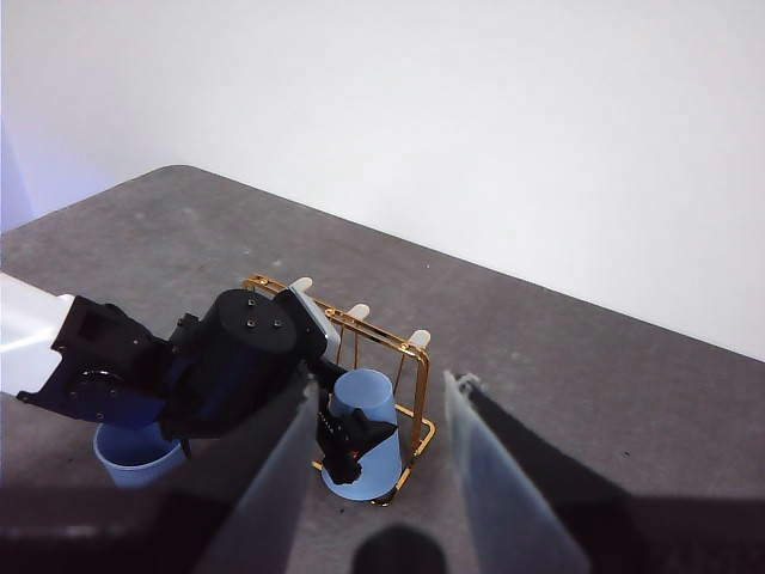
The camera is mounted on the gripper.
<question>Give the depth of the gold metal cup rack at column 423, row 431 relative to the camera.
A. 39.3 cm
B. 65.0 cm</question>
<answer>B. 65.0 cm</answer>
